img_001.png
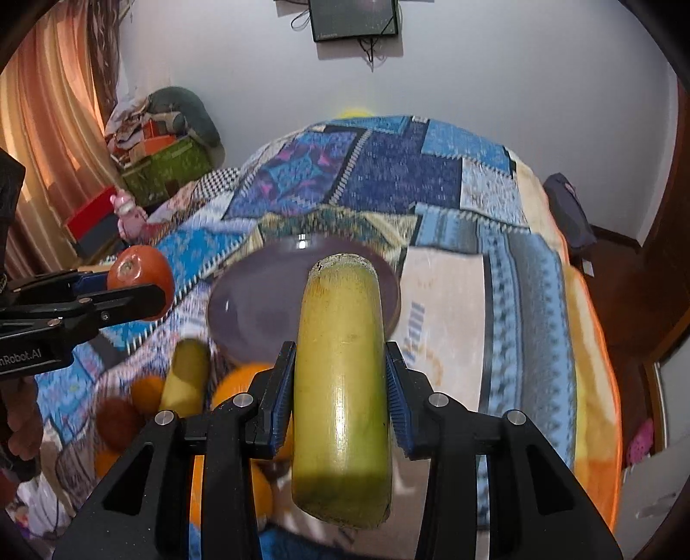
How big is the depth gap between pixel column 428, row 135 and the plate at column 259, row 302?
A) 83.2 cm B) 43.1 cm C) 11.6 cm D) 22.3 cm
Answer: D
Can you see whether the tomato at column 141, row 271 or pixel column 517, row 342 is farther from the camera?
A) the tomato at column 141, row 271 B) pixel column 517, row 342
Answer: B
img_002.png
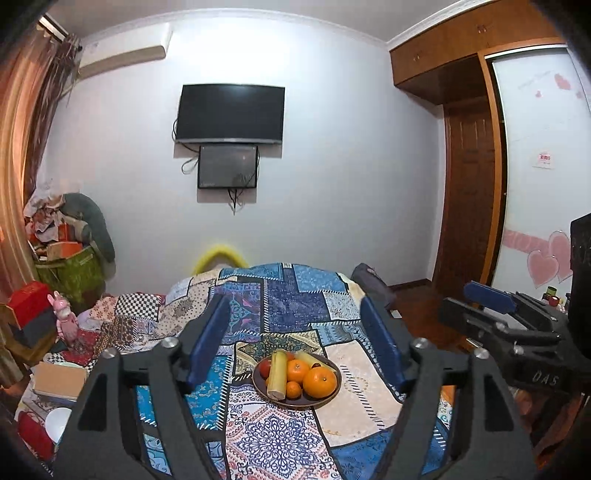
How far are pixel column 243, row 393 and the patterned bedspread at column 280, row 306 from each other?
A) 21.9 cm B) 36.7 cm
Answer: B
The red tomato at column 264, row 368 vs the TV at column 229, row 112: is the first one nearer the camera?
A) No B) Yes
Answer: B
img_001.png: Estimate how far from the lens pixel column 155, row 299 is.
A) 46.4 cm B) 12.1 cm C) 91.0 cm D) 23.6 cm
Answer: B
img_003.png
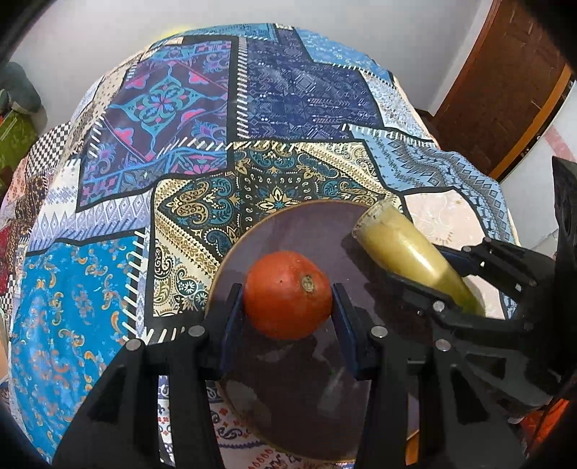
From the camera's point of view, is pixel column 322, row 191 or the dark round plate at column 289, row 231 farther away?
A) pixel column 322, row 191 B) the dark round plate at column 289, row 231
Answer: A
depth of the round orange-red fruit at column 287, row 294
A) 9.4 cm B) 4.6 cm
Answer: A
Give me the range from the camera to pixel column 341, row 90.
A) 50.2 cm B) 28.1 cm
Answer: B
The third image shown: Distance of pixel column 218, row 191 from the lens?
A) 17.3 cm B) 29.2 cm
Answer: A
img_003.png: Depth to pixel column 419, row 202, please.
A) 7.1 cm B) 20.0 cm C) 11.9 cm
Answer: B
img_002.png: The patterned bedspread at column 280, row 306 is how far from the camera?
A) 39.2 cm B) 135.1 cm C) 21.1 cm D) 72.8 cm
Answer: D
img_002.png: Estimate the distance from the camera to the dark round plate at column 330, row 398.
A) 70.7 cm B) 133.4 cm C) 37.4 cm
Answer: C
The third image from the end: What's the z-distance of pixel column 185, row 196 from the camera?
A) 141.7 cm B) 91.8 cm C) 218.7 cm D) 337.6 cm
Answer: B
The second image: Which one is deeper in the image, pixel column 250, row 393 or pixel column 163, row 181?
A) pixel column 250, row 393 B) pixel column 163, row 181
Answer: B
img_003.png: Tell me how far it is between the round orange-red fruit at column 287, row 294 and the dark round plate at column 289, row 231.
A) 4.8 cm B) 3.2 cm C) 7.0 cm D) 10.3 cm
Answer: C
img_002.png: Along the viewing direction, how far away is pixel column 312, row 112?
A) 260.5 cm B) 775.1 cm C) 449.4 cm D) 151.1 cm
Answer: D
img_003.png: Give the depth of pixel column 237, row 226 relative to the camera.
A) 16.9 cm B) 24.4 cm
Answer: A
